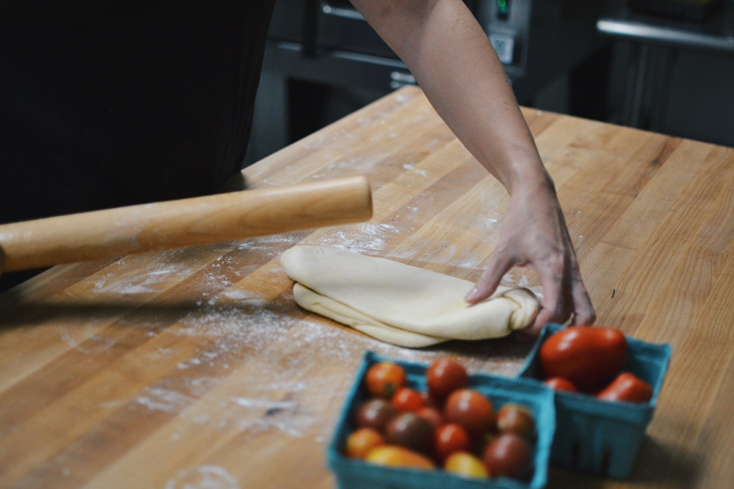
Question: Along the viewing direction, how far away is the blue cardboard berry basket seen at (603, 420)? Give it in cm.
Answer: 79.3

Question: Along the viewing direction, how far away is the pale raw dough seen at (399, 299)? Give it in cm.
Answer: 99.9

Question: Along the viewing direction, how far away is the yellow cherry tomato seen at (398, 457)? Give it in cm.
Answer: 71.7

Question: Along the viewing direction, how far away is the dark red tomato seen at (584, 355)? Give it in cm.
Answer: 81.6

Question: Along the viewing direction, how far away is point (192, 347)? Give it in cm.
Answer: 95.2

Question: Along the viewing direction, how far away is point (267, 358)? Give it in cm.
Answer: 93.9

